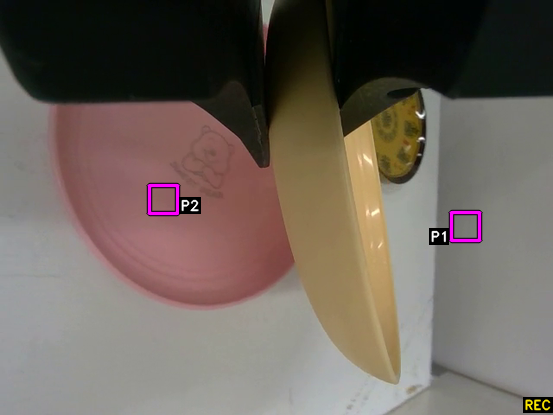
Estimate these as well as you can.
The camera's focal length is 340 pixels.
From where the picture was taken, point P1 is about 55.1 centimetres away.
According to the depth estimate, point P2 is 20.3 centimetres from the camera.
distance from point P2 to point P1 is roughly 51.3 centimetres
